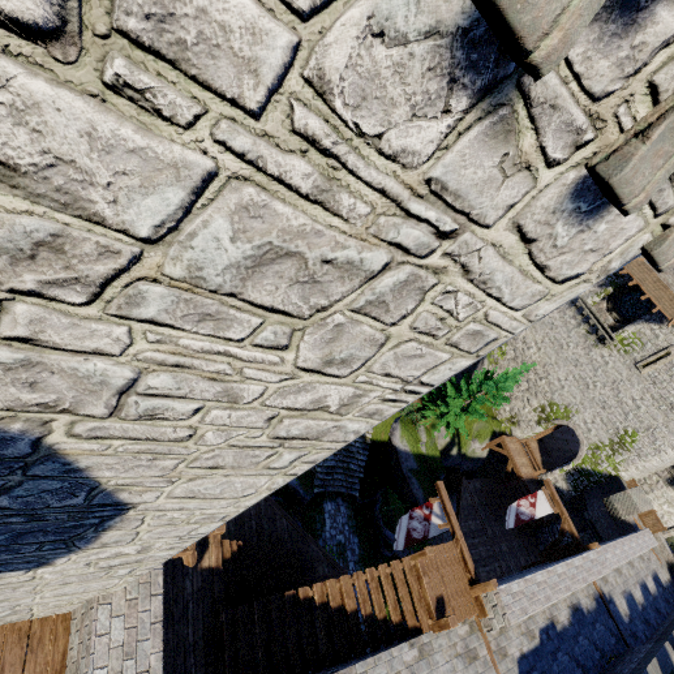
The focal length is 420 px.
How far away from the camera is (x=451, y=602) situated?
12.5 m

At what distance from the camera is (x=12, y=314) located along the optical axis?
1.69m

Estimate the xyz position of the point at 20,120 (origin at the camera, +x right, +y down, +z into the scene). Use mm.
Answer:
(-850, -586, 1132)

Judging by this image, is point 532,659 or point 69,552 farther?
point 532,659

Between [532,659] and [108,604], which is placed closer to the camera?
[108,604]

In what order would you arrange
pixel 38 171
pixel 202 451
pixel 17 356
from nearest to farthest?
pixel 38 171, pixel 17 356, pixel 202 451

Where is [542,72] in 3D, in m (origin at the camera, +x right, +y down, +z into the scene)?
(0.61, -0.79, 1.16)

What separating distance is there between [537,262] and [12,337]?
2533 mm

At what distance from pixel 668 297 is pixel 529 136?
3334 cm

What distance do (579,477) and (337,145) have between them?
113 feet

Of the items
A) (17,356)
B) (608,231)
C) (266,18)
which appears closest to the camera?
(266,18)

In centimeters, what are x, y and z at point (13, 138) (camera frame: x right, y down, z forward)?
(-89, -55, 117)

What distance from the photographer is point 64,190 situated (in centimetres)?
132

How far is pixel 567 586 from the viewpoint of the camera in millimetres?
15580

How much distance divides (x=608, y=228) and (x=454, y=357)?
1264 mm

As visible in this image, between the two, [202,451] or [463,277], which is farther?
[202,451]

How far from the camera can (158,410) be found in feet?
8.45

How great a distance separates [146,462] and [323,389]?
1.42 metres

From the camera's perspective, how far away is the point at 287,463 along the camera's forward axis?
3936 millimetres

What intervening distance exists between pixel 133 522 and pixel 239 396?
2.45 metres

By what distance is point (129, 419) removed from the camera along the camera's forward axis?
8.46ft

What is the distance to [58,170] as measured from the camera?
1263 mm

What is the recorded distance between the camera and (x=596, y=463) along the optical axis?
2881 cm
